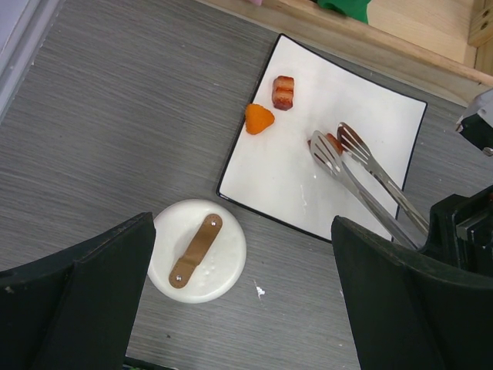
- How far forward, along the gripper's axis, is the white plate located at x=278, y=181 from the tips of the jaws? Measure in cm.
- It's 14.2 cm.
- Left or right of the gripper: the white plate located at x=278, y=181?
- That's right.
